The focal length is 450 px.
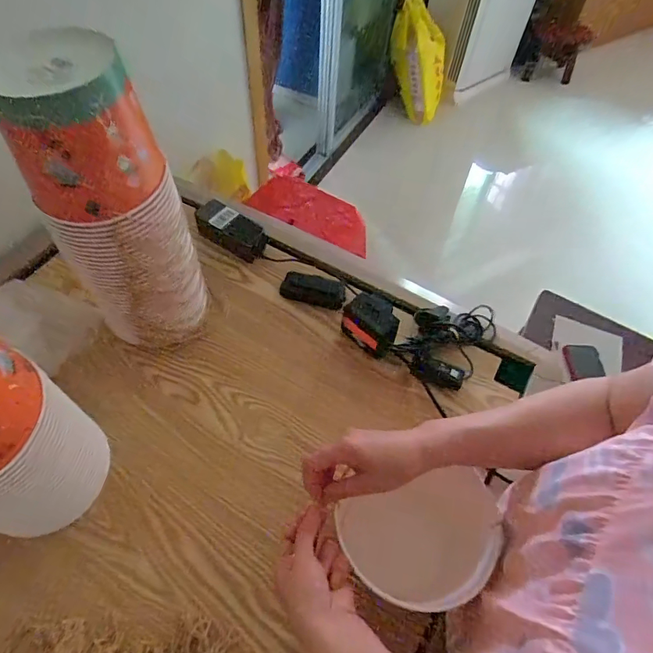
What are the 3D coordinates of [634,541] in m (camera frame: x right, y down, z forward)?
(0.187, 0.131, 0.285)

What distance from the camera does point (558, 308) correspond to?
1.224m

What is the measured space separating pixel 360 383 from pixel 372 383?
0.018 metres

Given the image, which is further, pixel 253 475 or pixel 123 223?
pixel 253 475

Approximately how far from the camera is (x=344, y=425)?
65.0cm

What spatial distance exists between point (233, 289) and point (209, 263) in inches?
2.63

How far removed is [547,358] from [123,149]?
2.222ft

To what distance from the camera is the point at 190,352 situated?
69.7 cm

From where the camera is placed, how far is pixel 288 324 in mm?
739

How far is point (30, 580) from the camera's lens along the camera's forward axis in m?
0.524

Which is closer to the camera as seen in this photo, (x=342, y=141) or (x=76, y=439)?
(x=76, y=439)

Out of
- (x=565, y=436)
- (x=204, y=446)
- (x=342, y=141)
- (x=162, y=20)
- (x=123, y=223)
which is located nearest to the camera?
(x=565, y=436)

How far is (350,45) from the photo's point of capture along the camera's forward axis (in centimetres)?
173.2

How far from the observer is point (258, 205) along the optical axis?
3.746ft

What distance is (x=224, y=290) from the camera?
75.8cm

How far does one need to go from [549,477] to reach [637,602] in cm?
13.8

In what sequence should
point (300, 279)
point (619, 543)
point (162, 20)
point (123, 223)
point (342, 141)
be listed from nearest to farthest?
point (619, 543) < point (123, 223) < point (300, 279) < point (162, 20) < point (342, 141)

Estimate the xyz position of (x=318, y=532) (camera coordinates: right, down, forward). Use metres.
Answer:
(-0.009, 0.194, 0.425)

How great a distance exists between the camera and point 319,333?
73.4cm

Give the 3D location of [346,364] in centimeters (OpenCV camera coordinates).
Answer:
(2.9, 5.9, 70.1)

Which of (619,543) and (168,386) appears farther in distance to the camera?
(168,386)

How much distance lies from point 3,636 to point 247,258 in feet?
1.980

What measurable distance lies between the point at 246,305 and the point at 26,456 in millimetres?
374
